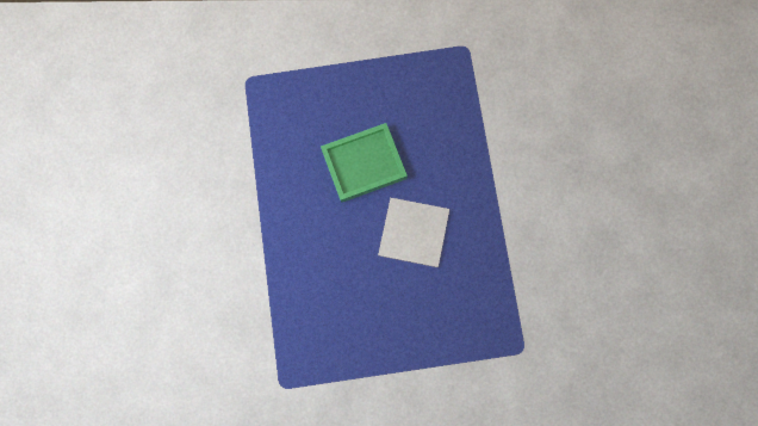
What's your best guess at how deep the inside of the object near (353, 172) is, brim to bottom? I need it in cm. about 0.8 cm
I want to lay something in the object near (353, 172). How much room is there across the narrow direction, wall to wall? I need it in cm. about 6.7 cm
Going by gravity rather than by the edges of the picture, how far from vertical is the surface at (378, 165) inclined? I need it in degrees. about 90 deg
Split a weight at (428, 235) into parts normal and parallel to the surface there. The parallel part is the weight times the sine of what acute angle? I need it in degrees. about 0 deg
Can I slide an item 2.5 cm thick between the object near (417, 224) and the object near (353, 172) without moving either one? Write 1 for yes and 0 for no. 0
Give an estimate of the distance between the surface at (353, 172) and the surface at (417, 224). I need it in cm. about 11.2 cm
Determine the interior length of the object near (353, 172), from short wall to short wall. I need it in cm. about 8.1 cm
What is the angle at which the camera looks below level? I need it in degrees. about 75 deg
